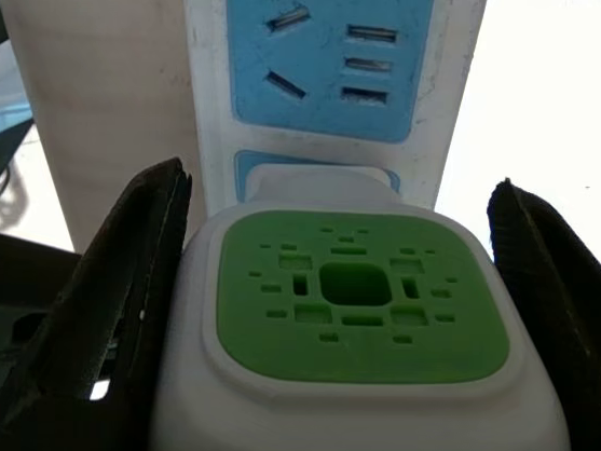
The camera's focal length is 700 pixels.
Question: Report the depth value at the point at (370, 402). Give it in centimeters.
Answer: 7.1 cm.

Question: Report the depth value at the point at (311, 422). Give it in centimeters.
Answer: 6.9 cm.

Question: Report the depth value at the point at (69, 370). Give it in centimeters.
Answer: 7.7 cm.

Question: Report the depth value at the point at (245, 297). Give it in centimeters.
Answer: 8.2 cm.

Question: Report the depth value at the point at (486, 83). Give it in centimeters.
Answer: 21.2 cm.

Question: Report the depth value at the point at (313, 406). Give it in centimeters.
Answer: 7.0 cm.

